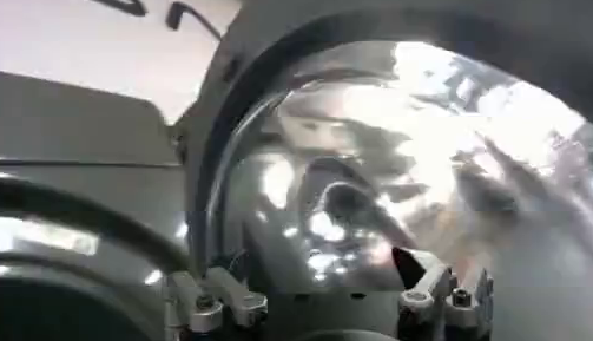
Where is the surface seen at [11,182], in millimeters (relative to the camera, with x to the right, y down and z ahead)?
(-294, 12, 403)

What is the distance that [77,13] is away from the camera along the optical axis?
189.0 centimetres

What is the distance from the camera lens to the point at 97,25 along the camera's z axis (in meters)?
1.953

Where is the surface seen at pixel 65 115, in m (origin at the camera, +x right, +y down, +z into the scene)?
(-0.302, -0.073, 0.510)

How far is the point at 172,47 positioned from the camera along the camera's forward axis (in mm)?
2330

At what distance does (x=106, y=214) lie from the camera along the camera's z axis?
18.13 inches

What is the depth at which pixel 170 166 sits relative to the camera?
59.6 centimetres

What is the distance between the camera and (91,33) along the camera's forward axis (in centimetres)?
190.2

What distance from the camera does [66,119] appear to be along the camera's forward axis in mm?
507

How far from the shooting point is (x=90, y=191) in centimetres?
45.7

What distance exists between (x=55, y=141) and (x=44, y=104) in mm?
62

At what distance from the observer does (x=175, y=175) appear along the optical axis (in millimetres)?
589

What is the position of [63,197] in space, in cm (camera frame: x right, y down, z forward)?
(-26.0, 3.0, 43.5)
